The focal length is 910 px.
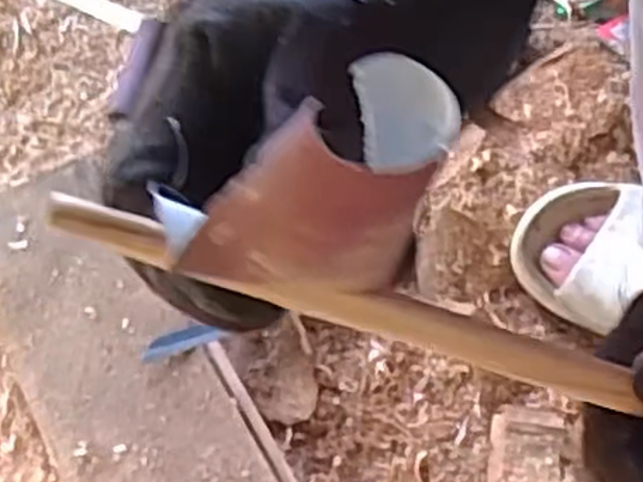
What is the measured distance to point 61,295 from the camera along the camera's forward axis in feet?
2.28

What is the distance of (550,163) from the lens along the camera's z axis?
743 mm

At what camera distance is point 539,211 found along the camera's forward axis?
2.325 feet

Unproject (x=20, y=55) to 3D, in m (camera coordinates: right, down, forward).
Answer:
(-0.278, -0.173, 0.850)

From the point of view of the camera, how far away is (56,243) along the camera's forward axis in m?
0.71

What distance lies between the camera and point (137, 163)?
9.62 inches

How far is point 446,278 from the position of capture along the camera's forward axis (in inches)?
28.08

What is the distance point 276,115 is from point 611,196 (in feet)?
1.76

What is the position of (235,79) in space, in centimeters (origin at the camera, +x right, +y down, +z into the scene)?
(-2.3, -4.4, 24.8)

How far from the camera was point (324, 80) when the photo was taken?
0.22 metres

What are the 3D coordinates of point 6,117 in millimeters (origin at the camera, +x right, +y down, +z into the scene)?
(-280, -112, 825)

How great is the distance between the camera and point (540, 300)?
71.1 cm

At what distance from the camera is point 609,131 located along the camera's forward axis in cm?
74.1
